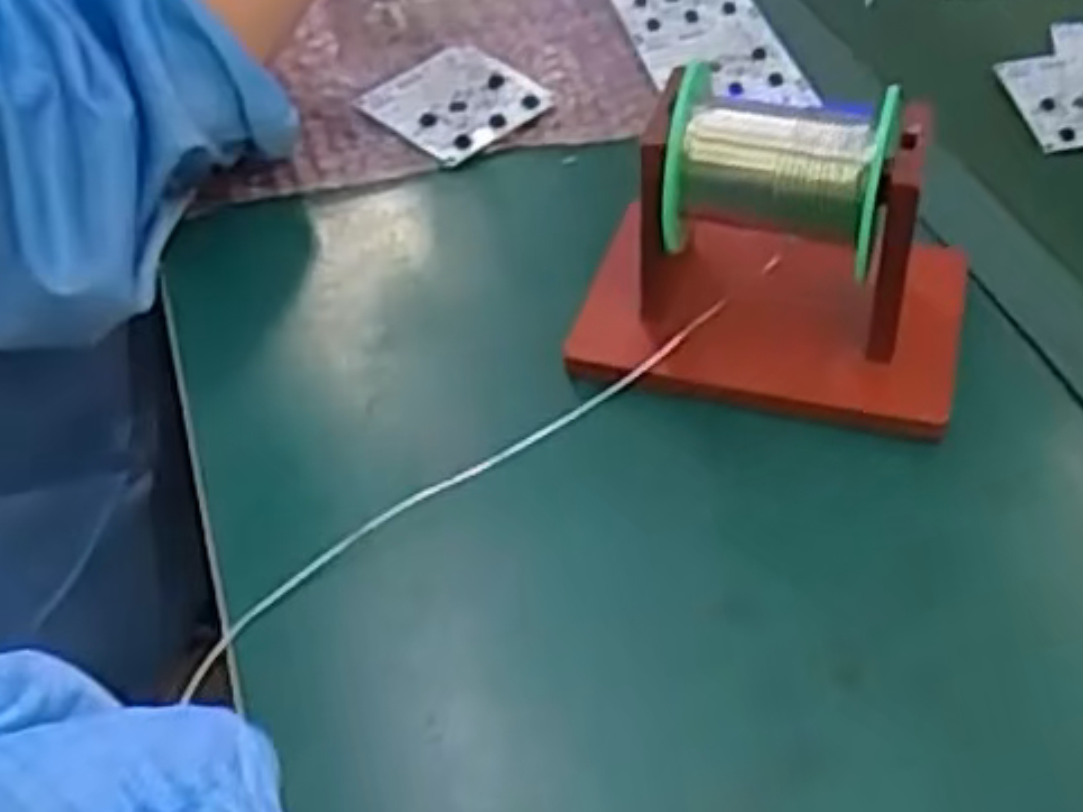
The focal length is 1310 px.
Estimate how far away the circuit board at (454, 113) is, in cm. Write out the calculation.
Opposite edges: (356, 105), (552, 102)
Physical size ≈ 9.1 cm
Size in pixels = √((552 - 356)² + (105 - 102)²) = 196 px
Distance = focal length · physical size / size in pixels = 1310 · 9.1 / 196 = 60.8 cm
